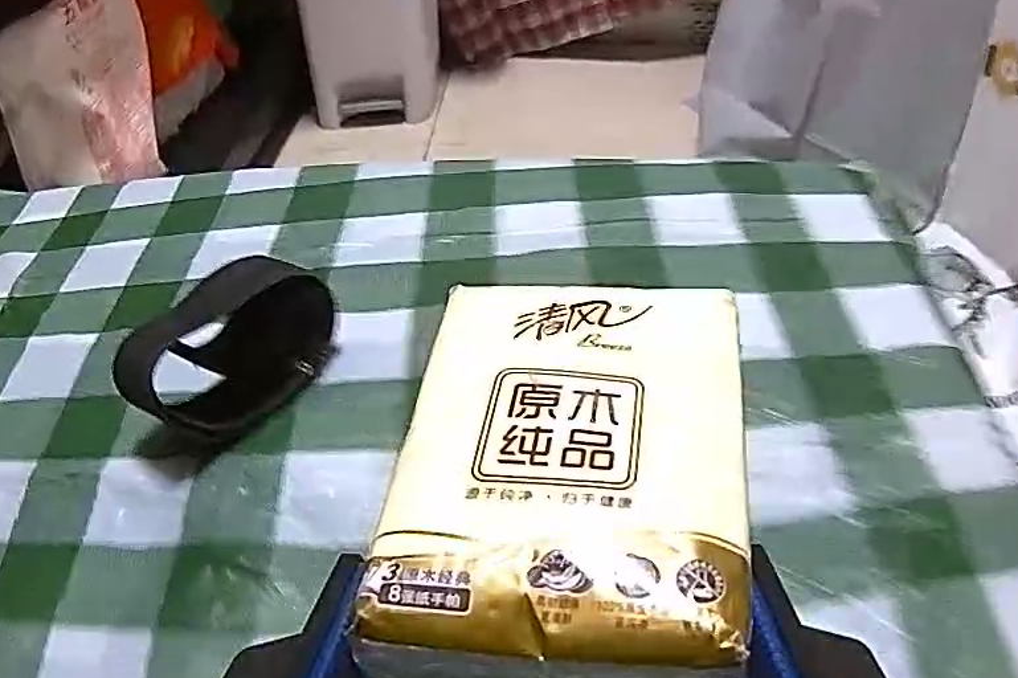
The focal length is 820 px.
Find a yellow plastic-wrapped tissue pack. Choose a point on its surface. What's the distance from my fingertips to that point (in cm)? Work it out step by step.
Where the fingertips would meet: pixel (556, 599), depth ≈ 12.9 cm
Yellow plastic-wrapped tissue pack: pixel (560, 550), depth ≈ 10.3 cm
Forward = object depth - fingertip depth = 10.3 - 12.9 = -2.6 cm
Right of the fingertips ≈ 0.0 cm
Down from the fingertips ≈ -1.4 cm
Distance = √(forward² + right² + down²) = √((-2.6)² + 0.0² + (-1.4)²) = 3.0 cm
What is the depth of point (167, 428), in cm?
22.1
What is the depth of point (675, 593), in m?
0.099
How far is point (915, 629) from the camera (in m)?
0.166
